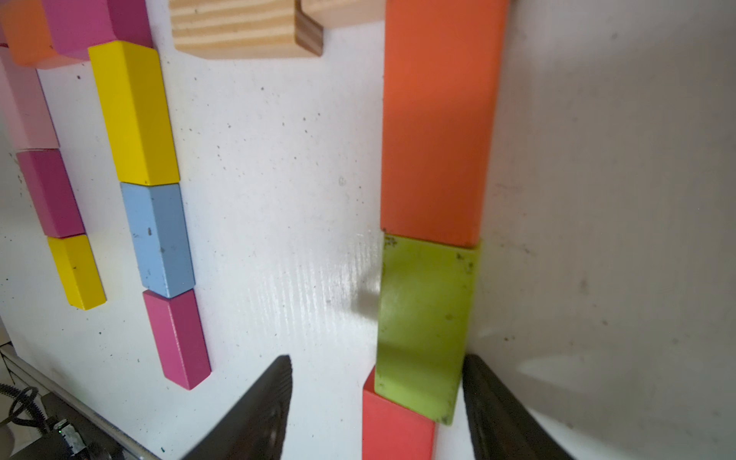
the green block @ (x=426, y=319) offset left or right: 1.6 cm to the right
